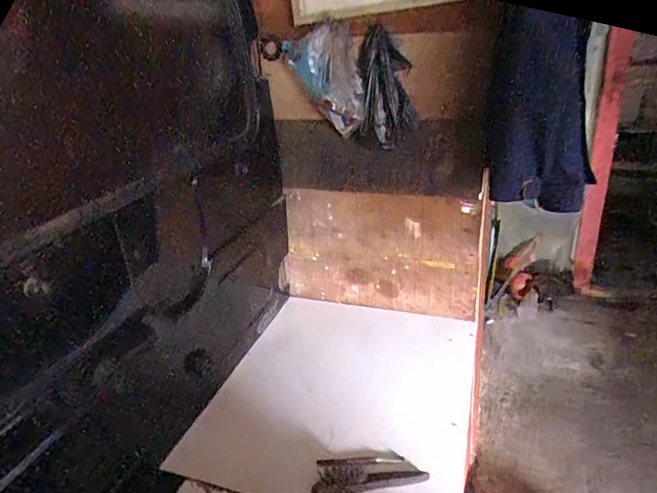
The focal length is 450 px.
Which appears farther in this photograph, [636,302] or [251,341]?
[636,302]

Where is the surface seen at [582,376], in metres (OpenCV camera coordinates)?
(1.074, 0.552, 1.919)

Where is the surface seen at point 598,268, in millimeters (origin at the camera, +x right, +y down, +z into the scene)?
(1314, 107, 2201)

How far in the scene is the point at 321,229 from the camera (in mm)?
1251

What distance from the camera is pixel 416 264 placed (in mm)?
1194

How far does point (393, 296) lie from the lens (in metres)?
1.269

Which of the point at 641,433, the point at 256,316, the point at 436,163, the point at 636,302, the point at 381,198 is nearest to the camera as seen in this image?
the point at 436,163

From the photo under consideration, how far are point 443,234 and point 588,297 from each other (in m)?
1.507

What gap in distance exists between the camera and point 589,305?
7.297 feet

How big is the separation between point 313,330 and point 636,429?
1.300 m

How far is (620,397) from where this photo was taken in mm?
1794

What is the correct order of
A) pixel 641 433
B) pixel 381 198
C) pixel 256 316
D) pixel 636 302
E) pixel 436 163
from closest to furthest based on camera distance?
1. pixel 436 163
2. pixel 381 198
3. pixel 256 316
4. pixel 641 433
5. pixel 636 302

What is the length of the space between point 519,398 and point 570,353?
44.3 centimetres

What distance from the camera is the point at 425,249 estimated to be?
1165 mm

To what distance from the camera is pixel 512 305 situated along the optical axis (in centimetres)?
230.5

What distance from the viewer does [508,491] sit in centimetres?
147.3

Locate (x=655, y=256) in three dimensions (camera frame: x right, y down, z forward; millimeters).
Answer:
(1506, 46, 2087)

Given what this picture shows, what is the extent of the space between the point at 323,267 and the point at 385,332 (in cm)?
25.4

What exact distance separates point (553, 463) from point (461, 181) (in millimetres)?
1153

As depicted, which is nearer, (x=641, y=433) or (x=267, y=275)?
(x=267, y=275)

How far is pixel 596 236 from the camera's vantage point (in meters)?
2.020

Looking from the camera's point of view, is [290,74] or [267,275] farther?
[267,275]

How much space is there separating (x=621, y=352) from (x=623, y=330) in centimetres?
12.6
